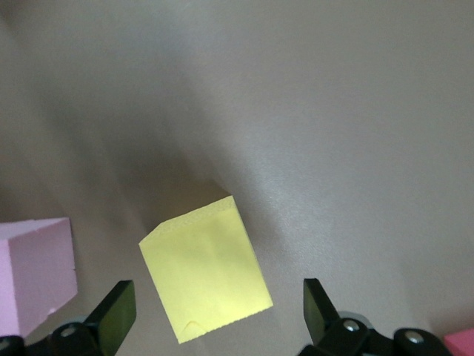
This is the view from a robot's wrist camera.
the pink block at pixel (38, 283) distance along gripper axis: 14 mm
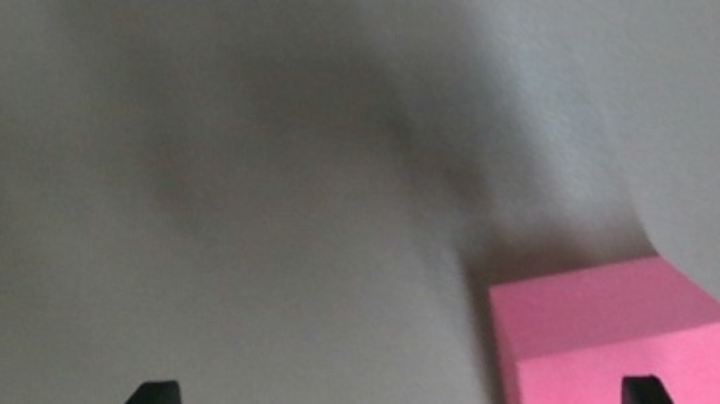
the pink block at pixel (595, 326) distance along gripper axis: 34 mm
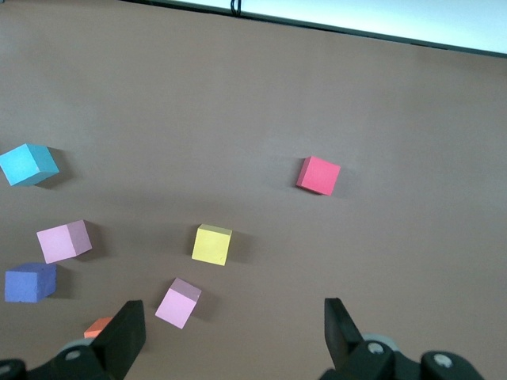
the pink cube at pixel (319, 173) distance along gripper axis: 410 mm
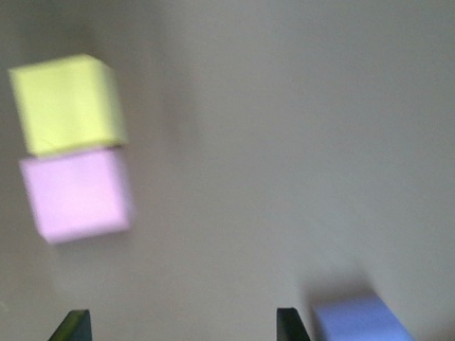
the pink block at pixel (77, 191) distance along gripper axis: 154 mm
